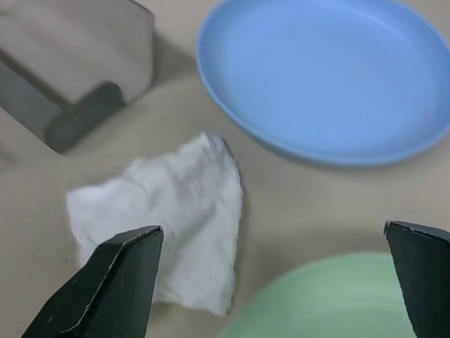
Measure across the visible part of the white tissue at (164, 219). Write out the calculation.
True span ≈ 9.0 cm
Endpoints: (68, 212), (237, 226)
Span in pixels = √((237 - 68)² + (226 - 212)²) = 170 px
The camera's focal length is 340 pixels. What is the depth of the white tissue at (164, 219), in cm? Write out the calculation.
Depth = focal length · true span / span in pixels = 340 · 9.0 / 170 = 18.0 cm
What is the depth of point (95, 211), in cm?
17.7
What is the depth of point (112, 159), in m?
0.20
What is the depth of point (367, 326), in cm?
16.1
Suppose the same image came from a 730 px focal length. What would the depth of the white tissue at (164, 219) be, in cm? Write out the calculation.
Depth = focal length · true span / span in pixels = 730 · 9.0 / 170 = 38.6 cm
